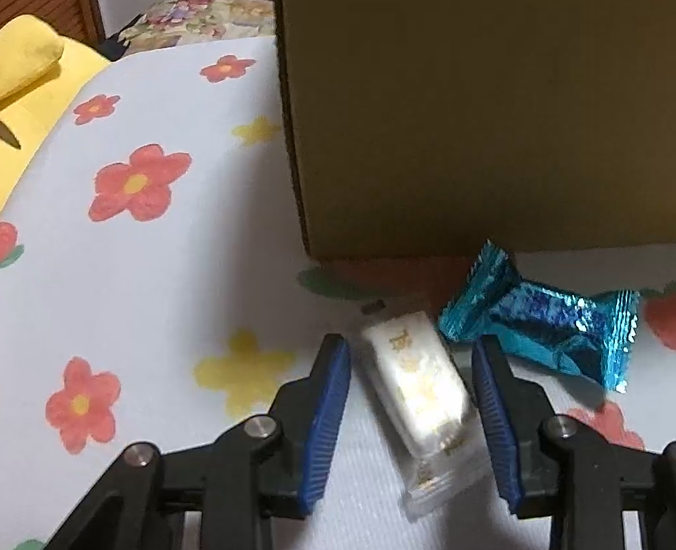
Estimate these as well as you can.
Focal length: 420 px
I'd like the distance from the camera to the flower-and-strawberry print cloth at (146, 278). approximately 0.152 meters
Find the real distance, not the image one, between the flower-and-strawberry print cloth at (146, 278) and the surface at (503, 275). approximately 0.132 meters
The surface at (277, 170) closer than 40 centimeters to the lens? yes
